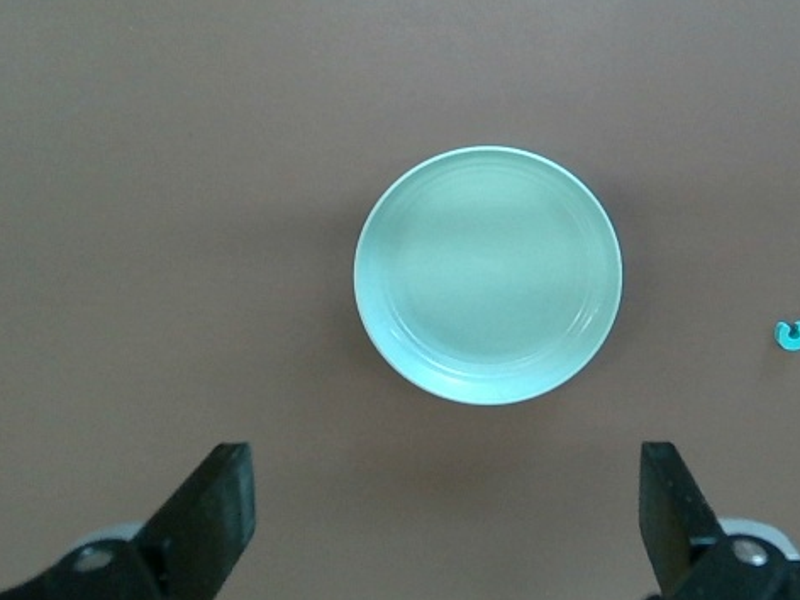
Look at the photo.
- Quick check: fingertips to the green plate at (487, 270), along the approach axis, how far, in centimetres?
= 34.3
